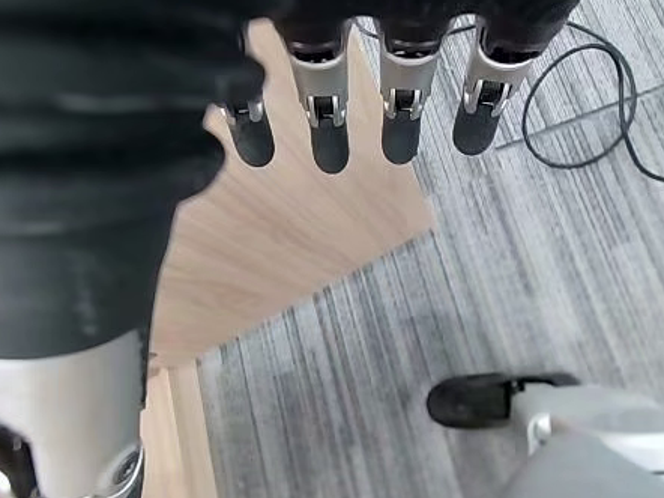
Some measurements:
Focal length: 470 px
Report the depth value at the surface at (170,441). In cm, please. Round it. Roughly 64 cm
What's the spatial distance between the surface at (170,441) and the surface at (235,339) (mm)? Roughly 167 mm
